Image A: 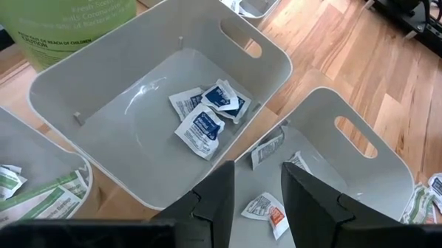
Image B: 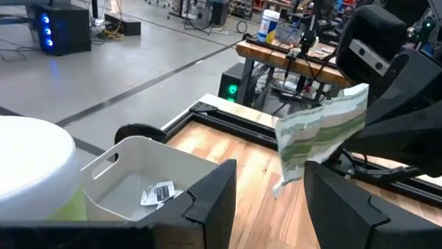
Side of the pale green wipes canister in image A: left.
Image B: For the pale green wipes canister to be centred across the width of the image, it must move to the right.
